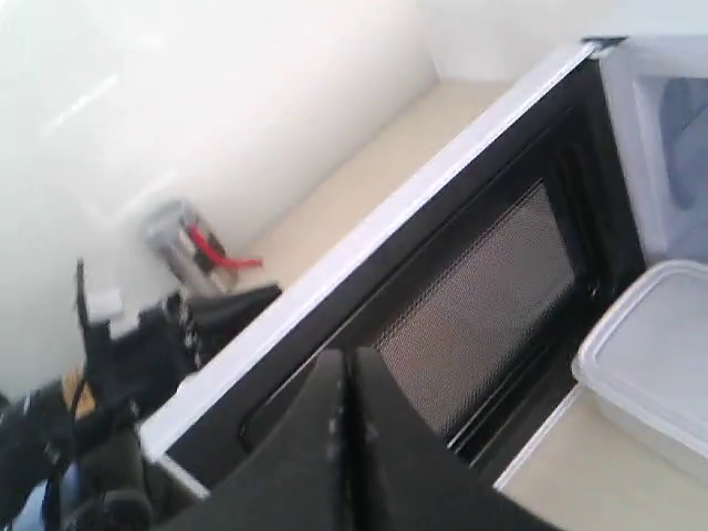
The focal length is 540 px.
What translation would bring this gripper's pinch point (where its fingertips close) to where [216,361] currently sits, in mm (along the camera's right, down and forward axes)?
(-74, 33, 181)

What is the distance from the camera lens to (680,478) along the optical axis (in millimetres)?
389

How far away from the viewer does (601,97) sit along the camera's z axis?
0.378 metres

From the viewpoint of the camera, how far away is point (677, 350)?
1.298 feet

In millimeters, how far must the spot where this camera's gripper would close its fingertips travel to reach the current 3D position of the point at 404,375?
265

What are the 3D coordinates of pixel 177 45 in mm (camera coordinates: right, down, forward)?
(-241, -272, 758)

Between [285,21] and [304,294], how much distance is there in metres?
0.659

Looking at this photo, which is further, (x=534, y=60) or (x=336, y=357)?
(x=534, y=60)

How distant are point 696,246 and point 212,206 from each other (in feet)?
2.099

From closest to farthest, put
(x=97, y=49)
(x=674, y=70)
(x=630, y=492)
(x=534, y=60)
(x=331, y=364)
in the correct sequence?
(x=331, y=364)
(x=674, y=70)
(x=630, y=492)
(x=97, y=49)
(x=534, y=60)

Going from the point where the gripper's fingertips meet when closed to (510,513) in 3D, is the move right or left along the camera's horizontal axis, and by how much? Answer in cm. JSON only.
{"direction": "right", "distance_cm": 1.8}

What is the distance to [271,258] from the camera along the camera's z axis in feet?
2.873

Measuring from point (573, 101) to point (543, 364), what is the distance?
0.206m

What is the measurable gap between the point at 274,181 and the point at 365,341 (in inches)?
24.07

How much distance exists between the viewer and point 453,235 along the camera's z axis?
0.348m

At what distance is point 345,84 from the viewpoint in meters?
0.944

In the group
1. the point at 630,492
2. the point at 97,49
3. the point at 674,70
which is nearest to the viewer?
the point at 674,70

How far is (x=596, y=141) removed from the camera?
1.277 feet

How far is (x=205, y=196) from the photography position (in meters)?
0.838

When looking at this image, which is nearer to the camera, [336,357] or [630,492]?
[336,357]

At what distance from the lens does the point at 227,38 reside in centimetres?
79.6

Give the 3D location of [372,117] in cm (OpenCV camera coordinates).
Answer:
(3.7, -23.0, 100.1)

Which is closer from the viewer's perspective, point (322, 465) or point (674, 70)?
point (322, 465)

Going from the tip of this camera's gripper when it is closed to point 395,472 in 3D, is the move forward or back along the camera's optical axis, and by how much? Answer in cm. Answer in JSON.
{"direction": "back", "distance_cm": 4.8}

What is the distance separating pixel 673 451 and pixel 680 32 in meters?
0.275

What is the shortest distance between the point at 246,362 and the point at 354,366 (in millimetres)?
194

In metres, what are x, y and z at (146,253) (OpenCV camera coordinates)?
(-0.302, 0.016, 0.805)
